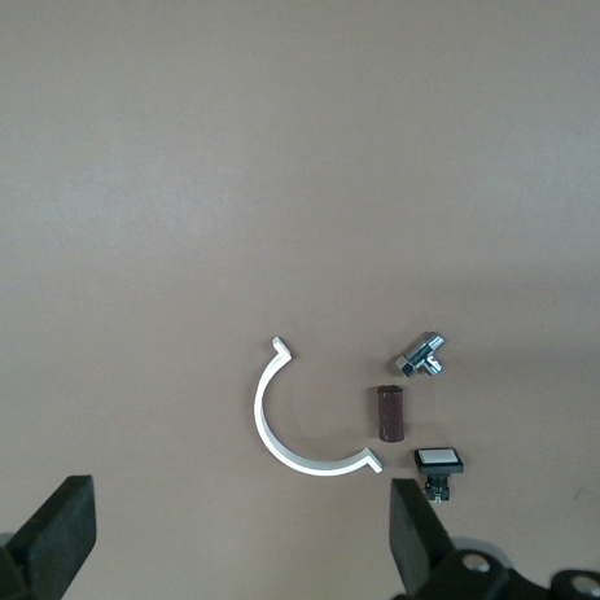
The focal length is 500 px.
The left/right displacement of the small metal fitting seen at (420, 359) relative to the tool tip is 7.0 inches to the right.
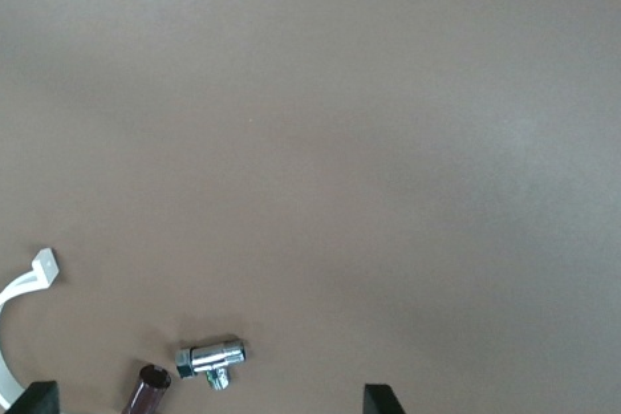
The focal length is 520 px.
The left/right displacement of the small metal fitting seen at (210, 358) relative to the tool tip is 0.7 inches to the left.
